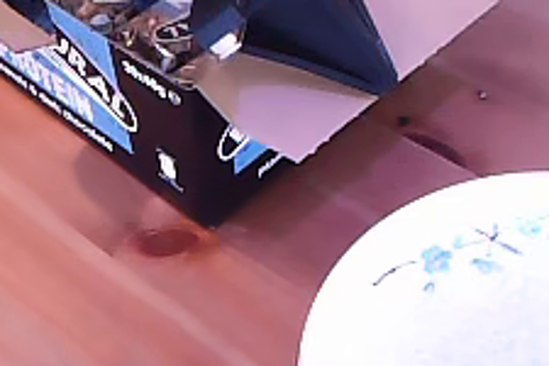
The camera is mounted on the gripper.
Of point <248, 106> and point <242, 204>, point <242, 204> is lower.
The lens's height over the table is 0.376 m.
